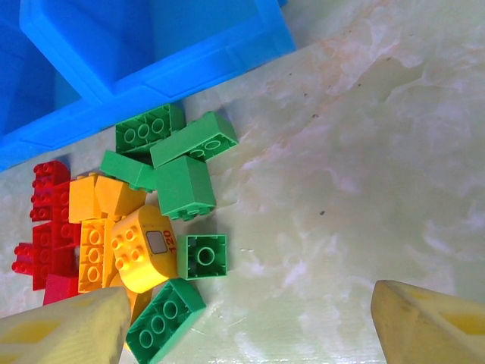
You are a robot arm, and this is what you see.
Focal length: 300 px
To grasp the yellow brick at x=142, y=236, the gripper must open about 49 mm.
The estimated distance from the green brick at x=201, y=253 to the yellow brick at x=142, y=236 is 46 mm.
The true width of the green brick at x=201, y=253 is 38 mm.
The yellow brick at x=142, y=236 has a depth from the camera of 220 mm.
